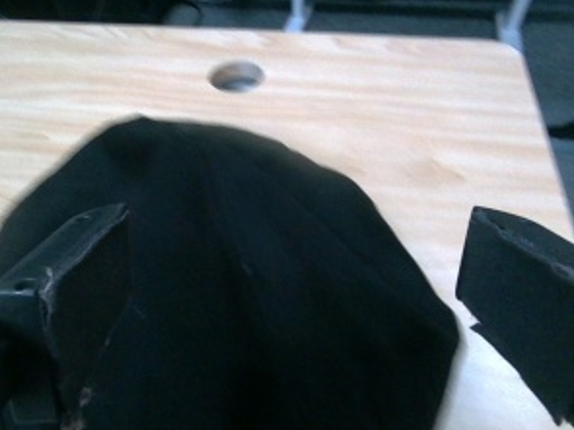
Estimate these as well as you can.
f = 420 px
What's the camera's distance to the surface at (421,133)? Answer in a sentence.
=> From the lens, the surface at (421,133) is about 0.337 meters away.
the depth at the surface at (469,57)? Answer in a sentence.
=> The estimated depth of the surface at (469,57) from the camera is 0.404 meters.
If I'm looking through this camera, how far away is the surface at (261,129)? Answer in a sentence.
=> As far as I can tell, the surface at (261,129) is 0.345 meters from the camera.
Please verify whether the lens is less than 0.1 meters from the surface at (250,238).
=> No
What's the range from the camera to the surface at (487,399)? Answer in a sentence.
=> From the lens, the surface at (487,399) is about 0.211 meters away.
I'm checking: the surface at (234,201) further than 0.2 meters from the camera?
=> Yes
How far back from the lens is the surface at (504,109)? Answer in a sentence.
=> The camera sees the surface at (504,109) at a depth of 0.353 meters.
